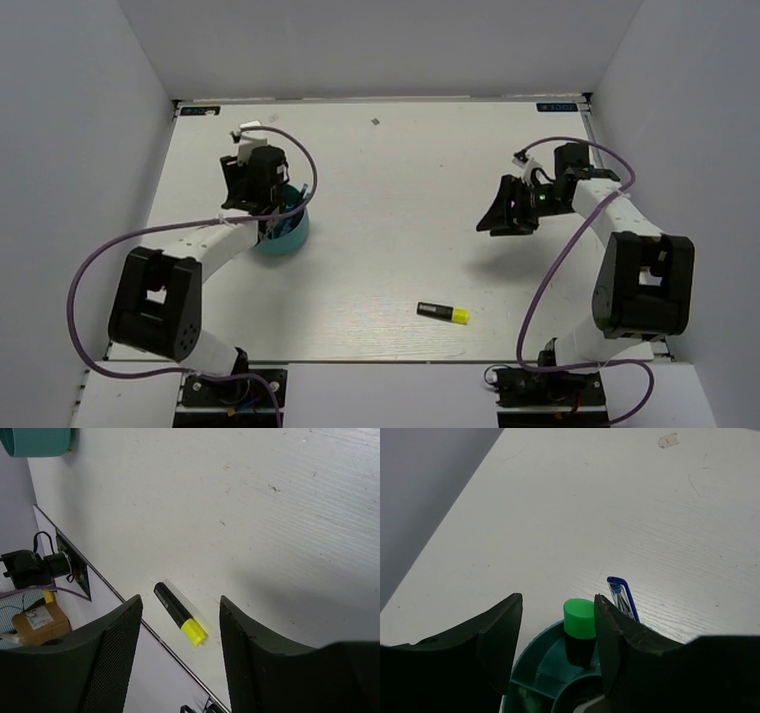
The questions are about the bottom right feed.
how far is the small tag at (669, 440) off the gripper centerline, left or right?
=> Right: 15.8 centimeters
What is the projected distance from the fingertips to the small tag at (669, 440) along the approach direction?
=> About 28.8 centimeters
